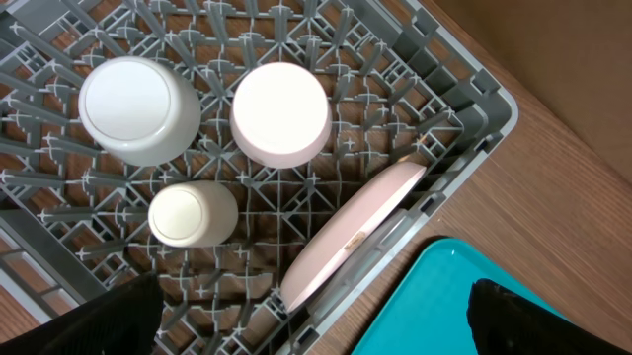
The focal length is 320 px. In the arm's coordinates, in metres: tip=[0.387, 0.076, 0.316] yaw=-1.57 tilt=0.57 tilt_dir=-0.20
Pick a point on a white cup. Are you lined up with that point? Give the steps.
White cup: pixel (139, 102)
Spot straight below the gripper: (283, 229)
Gap right in the picture ≈ -0.147 m
Gap up in the picture ≈ 0.128 m
Picture right, in the arm's axes = (cos(yaw), sin(yaw)) = (cos(-1.57), sin(-1.57)) = (0.001, -1.000)
Picture up, in the arm's axes = (-sin(yaw), cos(yaw)) = (1.000, 0.001)
Move = gap right × picture right + gap up × picture up = -0.147 × (0.001, -1.000) + 0.128 × (1.000, 0.001) = (0.128, 0.147) m
New position = tip + move = (0.387, 0.076) + (0.128, 0.147) = (0.515, 0.223) m
Distance to move = √(0.128² + 0.147²) = 0.195 m
Lined up (within 0.02 m)? 0.195 ≥ 0.02, so no
